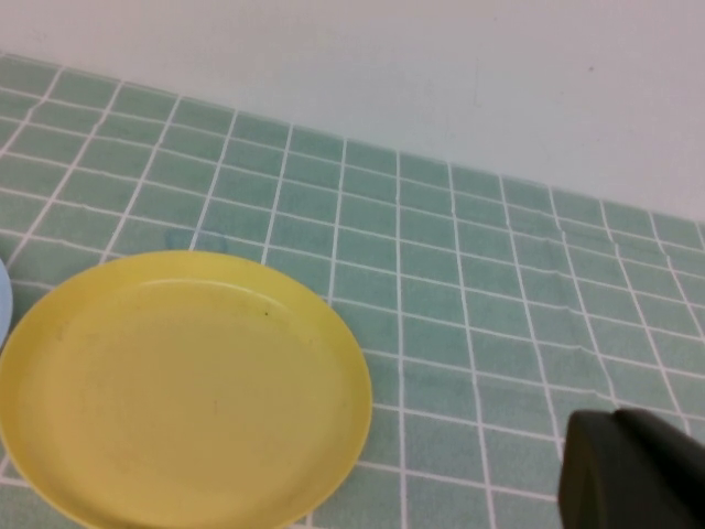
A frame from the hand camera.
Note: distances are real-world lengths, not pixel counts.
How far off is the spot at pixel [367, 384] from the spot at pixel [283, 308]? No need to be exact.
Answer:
8 centimeters
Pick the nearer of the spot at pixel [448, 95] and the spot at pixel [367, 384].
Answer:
It looks like the spot at pixel [367, 384] is nearer.
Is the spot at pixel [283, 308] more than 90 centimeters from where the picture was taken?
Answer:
no
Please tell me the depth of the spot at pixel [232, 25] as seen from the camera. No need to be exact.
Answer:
The depth is 53 centimeters.
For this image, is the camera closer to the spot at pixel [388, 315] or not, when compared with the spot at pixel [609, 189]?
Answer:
yes
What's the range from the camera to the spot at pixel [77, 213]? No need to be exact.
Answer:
Close to 45 centimeters.
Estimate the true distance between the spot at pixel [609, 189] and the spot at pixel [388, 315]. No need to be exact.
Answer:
Looks like 30 centimeters.
